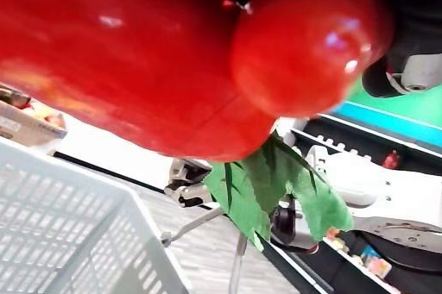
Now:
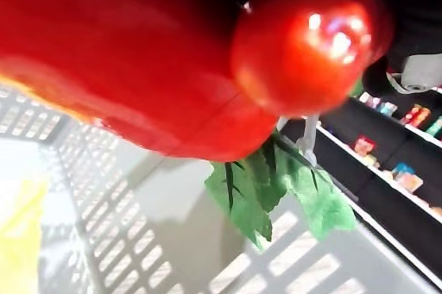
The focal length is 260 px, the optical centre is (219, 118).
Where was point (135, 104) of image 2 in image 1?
on the gripper
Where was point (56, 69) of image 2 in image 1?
on the gripper
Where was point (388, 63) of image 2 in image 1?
on the gripper
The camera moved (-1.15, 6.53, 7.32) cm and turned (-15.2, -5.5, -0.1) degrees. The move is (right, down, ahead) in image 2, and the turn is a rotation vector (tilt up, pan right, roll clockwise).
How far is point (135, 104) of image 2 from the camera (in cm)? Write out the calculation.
In image 1: it moves with the camera, so can't triangulate
Estimated depth ≈ 6.5 cm
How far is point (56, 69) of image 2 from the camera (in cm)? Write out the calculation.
In image 1: it moves with the camera, so can't triangulate
Estimated depth ≈ 5.8 cm
